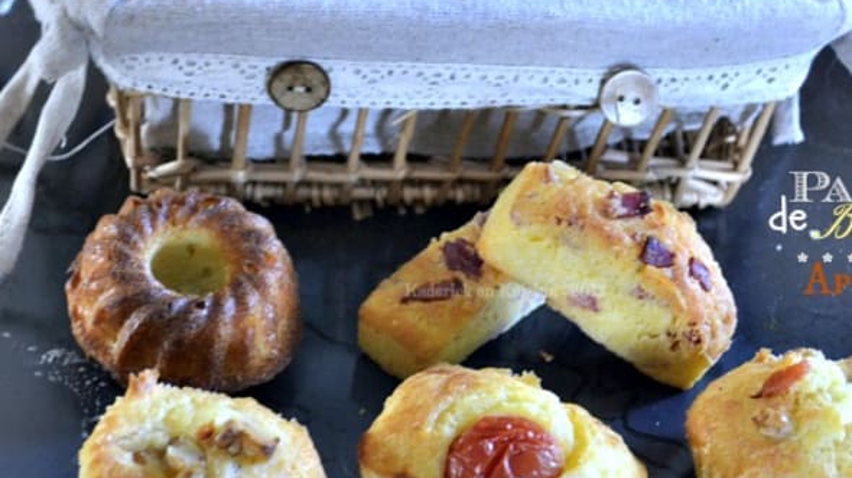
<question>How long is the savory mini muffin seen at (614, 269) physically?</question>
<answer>7 cm</answer>
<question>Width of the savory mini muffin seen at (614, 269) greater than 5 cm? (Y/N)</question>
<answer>N</answer>
